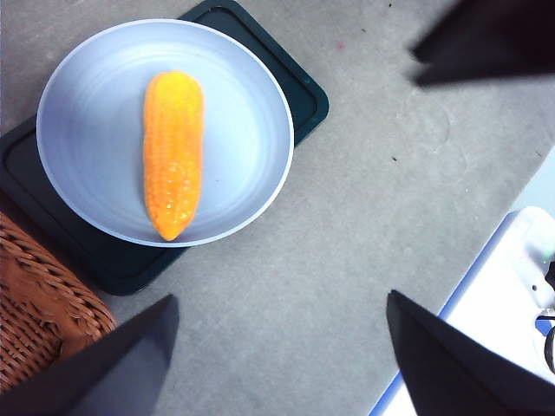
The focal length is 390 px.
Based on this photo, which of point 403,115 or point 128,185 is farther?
point 403,115

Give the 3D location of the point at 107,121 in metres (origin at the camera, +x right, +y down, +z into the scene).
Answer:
(-0.149, -0.073, 0.333)

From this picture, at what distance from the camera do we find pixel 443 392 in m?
0.087

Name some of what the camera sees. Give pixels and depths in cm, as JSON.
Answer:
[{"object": "plate", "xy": [243, 113], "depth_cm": 36.6}, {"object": "basket", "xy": [38, 304], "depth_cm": 26.6}, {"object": "tray", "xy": [304, 91], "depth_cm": 39.4}]

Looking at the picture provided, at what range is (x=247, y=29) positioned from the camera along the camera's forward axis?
0.394 metres

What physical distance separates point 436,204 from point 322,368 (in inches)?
7.83

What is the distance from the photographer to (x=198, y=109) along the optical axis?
1.062 feet

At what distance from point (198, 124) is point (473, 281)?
300 millimetres

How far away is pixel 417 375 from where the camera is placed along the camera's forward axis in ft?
0.327

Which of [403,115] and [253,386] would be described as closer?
[253,386]

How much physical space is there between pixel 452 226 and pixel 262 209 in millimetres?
206

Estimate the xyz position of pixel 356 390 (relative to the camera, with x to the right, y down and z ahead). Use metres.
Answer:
(0.062, 0.155, 0.336)

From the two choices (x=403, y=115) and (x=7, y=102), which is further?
(x=403, y=115)

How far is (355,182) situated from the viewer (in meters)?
0.387

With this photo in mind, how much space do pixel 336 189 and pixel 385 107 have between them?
0.366 ft

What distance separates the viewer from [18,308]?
274mm

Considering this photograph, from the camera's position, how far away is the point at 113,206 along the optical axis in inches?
12.14

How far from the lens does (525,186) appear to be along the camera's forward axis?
1.435 feet
